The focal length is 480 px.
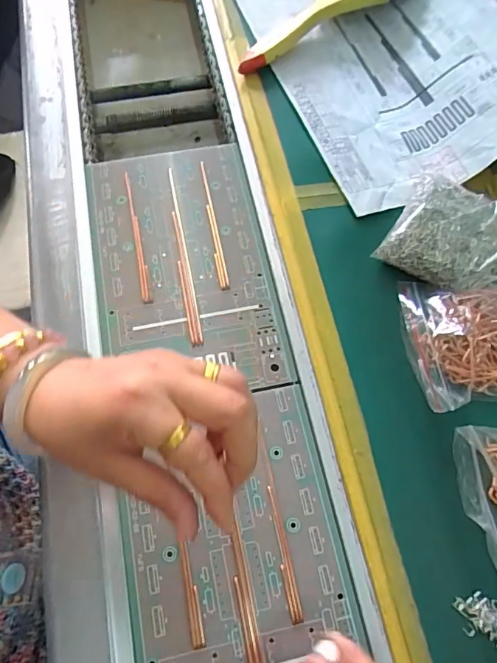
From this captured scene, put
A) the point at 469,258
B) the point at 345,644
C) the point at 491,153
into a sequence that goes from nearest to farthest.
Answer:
1. the point at 345,644
2. the point at 469,258
3. the point at 491,153

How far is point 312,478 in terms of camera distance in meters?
0.320

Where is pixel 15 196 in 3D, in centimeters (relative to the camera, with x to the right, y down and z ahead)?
(-32.3, -18.8, 66.1)

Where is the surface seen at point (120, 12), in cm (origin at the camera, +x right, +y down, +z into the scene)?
(-18.2, -45.4, 67.8)

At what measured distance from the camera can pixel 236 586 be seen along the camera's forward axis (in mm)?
294

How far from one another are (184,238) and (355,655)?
0.980 ft

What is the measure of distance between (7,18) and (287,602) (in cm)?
88.8

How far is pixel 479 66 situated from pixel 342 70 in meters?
0.118

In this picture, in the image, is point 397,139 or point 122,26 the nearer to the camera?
point 397,139

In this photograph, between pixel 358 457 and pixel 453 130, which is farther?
pixel 453 130

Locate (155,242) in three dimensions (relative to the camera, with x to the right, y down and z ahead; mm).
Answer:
(-75, -72, 386)

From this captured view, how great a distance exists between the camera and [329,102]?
43.2 cm

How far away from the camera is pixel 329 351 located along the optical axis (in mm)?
340

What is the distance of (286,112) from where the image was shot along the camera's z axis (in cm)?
44.2

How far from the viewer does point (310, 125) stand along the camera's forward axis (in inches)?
16.58

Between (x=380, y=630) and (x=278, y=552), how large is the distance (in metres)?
0.073

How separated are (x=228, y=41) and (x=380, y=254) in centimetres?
26.4

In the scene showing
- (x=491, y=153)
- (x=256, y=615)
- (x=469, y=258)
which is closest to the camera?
(x=256, y=615)

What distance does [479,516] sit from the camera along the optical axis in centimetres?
30.2

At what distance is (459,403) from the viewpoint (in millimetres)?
312

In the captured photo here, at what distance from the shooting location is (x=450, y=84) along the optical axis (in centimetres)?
41.3

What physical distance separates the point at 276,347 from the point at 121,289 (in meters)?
0.129
